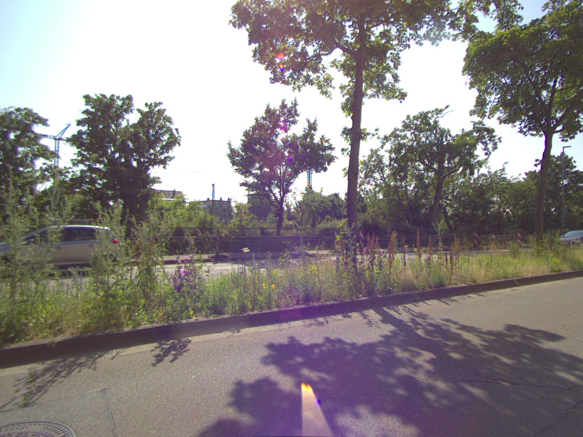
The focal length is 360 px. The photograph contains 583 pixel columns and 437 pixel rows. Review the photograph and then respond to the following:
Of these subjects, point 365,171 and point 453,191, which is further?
point 453,191

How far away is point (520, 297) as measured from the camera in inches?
271

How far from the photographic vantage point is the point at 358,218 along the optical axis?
2491 cm

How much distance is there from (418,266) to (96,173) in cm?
1826

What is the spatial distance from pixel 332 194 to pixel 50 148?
22.6 m

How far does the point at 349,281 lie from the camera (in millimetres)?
6601

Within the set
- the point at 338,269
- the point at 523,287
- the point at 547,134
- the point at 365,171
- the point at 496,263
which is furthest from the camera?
the point at 365,171

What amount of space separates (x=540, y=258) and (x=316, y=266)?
7.73 metres

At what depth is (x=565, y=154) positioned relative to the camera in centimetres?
4566

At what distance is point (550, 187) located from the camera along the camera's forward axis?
39477 millimetres

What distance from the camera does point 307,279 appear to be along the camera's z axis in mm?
6107

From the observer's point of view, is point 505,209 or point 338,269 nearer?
point 338,269

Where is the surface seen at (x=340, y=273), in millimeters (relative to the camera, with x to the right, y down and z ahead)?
(967, 1049, 7066)

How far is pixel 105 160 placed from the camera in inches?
727

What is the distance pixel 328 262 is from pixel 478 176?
31897 millimetres

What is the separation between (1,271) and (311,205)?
20.7 metres

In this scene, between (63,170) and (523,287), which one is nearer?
(523,287)

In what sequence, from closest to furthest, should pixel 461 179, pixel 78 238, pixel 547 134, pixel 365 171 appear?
pixel 78 238, pixel 547 134, pixel 365 171, pixel 461 179

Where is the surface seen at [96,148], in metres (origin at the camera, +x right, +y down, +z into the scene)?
(-9.16, -3.16, 16.96)

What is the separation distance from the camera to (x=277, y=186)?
2159 centimetres

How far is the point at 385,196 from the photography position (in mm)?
28058

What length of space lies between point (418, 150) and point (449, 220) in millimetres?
14476

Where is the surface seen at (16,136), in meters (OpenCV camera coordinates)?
(-13.02, -3.72, 17.13)
